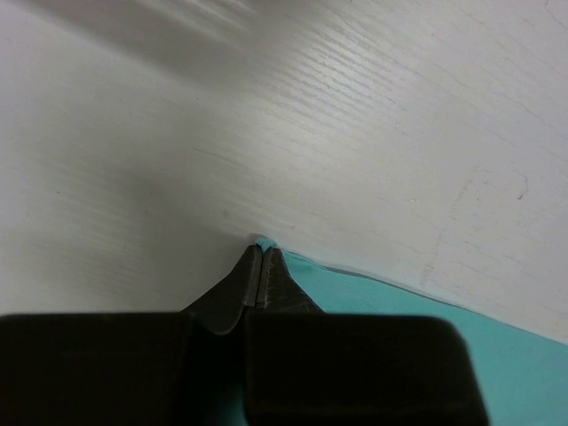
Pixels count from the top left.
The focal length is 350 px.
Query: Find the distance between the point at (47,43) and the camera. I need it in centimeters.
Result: Around 11.0 centimeters.
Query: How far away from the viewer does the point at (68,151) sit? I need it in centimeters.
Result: Its depth is about 12.3 centimeters.
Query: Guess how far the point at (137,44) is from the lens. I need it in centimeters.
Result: 11.5 centimeters.
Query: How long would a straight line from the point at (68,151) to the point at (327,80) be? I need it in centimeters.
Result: About 9.7 centimeters, straight-line.
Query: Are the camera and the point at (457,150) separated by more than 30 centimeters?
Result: No.
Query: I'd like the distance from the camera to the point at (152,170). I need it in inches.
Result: About 5.1 inches.
